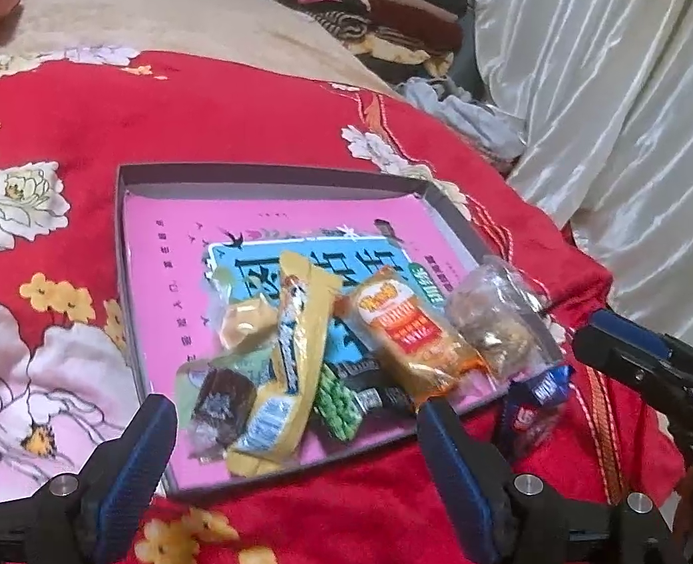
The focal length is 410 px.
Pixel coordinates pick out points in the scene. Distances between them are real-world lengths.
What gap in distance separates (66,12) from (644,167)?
74.07 inches

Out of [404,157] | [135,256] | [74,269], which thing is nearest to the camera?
[74,269]

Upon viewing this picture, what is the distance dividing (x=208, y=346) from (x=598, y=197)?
1677 mm

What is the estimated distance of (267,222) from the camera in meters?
0.31

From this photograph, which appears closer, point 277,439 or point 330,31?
point 277,439

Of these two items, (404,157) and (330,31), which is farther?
(330,31)

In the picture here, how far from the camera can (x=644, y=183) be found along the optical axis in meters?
1.25

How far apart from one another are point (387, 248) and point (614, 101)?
1.42m

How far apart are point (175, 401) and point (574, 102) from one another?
5.297 ft

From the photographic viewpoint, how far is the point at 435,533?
195 millimetres

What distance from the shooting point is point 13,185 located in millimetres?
210

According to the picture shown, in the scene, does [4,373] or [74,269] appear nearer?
[4,373]

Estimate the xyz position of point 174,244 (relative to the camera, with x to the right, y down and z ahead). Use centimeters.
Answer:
(-11.5, -2.6, 25.8)

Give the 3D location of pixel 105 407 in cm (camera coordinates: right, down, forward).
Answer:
(-11.8, 6.2, 17.1)

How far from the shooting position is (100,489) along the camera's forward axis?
2.59 inches

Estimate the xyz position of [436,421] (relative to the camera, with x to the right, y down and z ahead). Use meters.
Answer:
(0.025, 0.037, 0.104)

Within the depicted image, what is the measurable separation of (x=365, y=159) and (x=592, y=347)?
36.0 centimetres

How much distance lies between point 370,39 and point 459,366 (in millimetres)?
1679

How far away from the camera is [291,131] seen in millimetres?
450

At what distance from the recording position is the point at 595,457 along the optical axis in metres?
0.28

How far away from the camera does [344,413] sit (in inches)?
7.57

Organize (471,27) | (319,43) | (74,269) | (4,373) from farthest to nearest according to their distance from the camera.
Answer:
1. (471,27)
2. (319,43)
3. (74,269)
4. (4,373)

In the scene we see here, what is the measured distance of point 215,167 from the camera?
296mm
